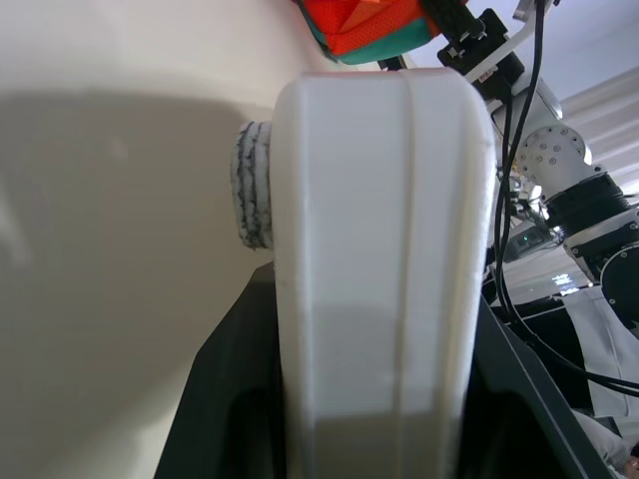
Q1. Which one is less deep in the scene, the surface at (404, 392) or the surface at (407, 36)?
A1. The surface at (404, 392) is closer to the camera.

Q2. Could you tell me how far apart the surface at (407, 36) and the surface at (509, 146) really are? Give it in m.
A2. Best guess: 0.133 meters.

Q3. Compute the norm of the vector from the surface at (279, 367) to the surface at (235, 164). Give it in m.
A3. 0.033 meters

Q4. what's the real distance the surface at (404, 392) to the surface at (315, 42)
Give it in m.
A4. It comes to 0.313 meters.

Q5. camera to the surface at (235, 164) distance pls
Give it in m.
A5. Looks like 0.064 meters.

